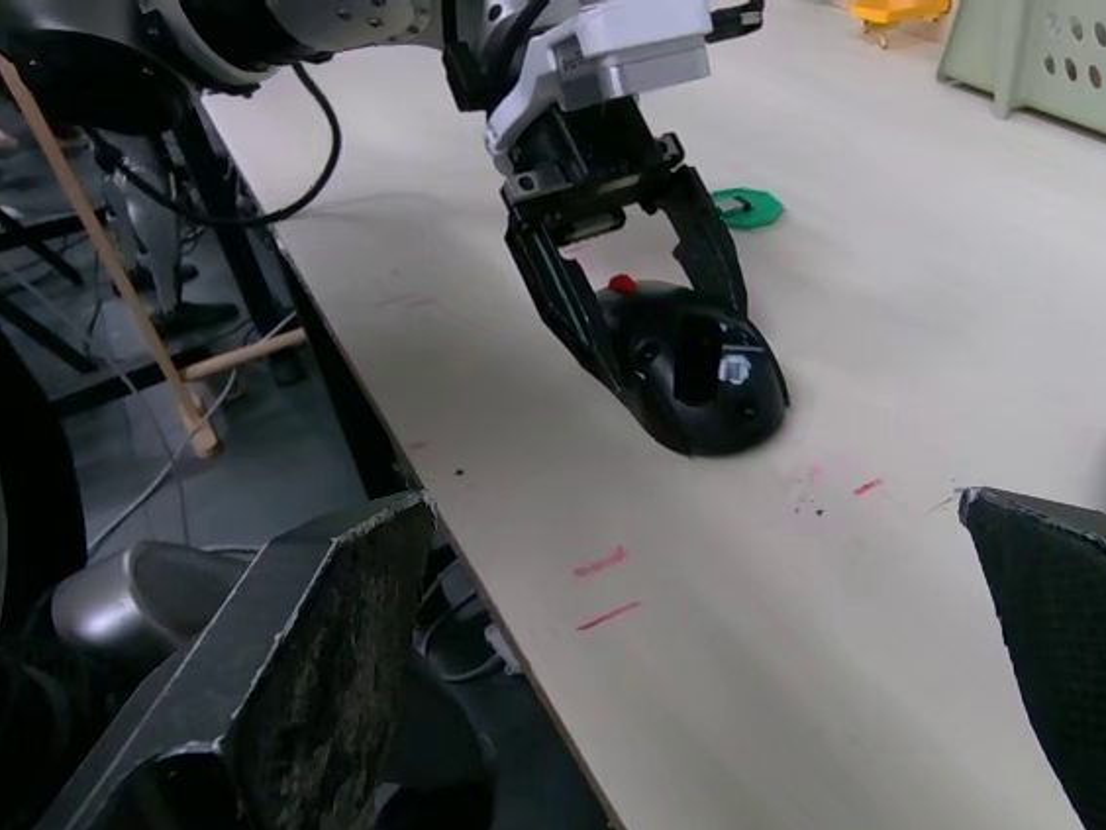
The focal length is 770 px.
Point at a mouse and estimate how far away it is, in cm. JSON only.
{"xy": [706, 383], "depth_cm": 28.3}
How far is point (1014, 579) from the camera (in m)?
0.090
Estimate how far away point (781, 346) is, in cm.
33.8
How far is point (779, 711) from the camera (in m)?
0.210
